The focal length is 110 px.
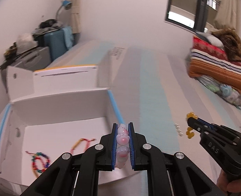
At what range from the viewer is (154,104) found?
458 millimetres

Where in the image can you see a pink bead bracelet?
(122,140)

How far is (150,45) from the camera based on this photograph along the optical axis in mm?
1066

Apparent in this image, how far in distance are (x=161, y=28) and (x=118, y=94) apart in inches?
38.88

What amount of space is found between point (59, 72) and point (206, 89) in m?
1.09

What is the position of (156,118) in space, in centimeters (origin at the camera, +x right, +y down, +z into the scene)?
(13.7, 8.0, 38.8)

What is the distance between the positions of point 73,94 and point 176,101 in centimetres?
48.0

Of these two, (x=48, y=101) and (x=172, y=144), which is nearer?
(x=48, y=101)

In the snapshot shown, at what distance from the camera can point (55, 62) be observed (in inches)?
28.48

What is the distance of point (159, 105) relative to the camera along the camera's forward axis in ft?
1.50

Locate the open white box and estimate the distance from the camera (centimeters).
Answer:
[62,109], 28.7 centimeters

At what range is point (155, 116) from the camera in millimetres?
401

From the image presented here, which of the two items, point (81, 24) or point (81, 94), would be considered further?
point (81, 24)

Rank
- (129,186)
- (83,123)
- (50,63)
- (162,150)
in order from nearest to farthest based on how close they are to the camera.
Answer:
1. (129,186)
2. (162,150)
3. (83,123)
4. (50,63)

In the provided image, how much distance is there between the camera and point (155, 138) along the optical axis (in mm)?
320

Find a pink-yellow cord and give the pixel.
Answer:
(81, 143)

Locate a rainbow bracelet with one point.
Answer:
(40, 161)

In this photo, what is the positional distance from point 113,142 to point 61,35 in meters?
1.10

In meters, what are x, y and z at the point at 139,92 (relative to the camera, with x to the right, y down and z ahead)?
(0.095, -0.028, 0.518)

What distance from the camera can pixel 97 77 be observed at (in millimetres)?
497

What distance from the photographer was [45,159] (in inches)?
8.21
